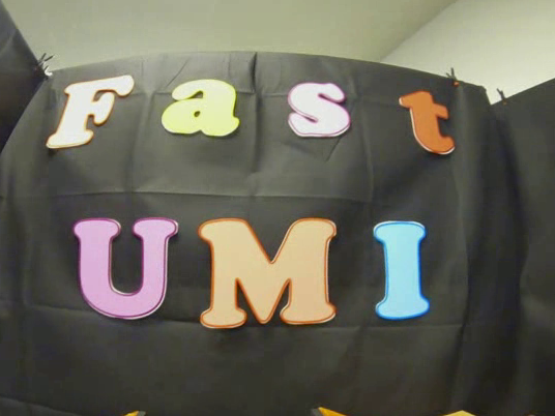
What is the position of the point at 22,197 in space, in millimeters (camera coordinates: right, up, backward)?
(-745, 71, -758)

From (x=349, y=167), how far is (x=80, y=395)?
3.259ft

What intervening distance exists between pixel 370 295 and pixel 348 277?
2.97 inches

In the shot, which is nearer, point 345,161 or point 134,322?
point 134,322

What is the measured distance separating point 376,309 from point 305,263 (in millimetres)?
224

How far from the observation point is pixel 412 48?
1.61 meters

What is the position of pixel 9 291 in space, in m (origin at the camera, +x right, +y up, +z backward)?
(-0.734, -0.234, -0.652)

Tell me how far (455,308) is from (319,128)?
0.66 meters

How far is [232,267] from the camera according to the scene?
29.20 inches

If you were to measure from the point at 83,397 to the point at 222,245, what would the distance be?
0.60m

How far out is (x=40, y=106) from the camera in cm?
85.9

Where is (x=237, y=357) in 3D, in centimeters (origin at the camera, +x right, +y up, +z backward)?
(-8.7, -39.8, -69.1)

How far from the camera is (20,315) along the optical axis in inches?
25.31

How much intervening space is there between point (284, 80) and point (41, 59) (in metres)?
0.86

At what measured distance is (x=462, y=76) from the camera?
1.13 metres

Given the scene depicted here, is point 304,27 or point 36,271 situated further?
point 304,27

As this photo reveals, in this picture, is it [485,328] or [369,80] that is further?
[369,80]

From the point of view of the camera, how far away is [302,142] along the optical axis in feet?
2.83

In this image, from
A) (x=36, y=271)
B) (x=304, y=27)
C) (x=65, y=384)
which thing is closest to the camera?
(x=65, y=384)

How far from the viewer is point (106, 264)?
72.6cm

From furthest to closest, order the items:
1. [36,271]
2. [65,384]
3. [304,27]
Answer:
[304,27]
[36,271]
[65,384]

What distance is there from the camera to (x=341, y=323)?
73.5 centimetres

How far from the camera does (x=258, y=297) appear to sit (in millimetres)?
731
